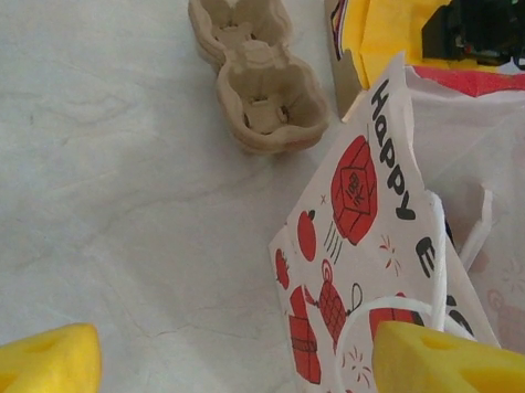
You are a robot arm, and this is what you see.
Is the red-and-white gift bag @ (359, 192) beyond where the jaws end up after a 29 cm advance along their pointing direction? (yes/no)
No.

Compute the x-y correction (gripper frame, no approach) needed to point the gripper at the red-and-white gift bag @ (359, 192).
Go 2.7 in to the right and 1.3 in down.

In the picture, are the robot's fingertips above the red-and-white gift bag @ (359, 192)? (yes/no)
No.

